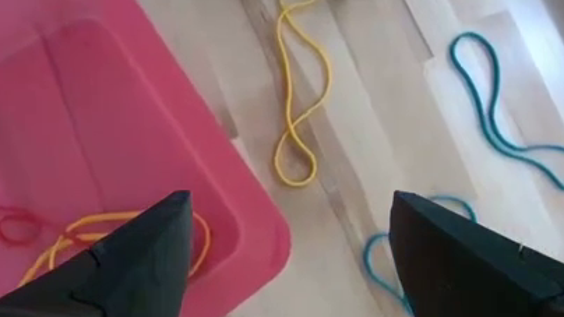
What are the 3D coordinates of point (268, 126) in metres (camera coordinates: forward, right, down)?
(0.279, -0.009, -0.020)

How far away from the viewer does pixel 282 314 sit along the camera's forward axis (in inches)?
10.45

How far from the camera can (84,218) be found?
0.801 feet

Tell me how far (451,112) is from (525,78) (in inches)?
2.61

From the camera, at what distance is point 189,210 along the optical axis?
0.097 meters

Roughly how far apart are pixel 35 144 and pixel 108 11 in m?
0.087

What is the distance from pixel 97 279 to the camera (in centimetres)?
6.4

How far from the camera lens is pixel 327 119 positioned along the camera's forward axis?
0.288 metres

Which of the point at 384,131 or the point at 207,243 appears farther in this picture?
the point at 384,131

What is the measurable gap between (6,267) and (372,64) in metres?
0.246

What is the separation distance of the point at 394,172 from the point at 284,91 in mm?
87

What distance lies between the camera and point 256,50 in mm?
283

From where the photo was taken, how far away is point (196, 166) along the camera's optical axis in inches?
10.40

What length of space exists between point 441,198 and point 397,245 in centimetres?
20.9

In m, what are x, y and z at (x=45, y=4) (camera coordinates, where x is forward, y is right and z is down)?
(0.245, -0.134, -0.087)

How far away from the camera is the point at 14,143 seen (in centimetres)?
24.2

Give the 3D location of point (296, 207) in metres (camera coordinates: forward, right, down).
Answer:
(0.276, 0.008, 0.029)

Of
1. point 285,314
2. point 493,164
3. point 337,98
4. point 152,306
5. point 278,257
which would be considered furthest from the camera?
point 493,164

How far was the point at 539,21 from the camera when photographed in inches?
13.26

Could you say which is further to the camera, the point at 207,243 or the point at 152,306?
the point at 207,243

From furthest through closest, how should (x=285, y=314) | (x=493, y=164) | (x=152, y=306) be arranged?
(x=493, y=164), (x=285, y=314), (x=152, y=306)

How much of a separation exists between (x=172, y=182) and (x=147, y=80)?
0.062 metres

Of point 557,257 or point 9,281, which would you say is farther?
point 557,257
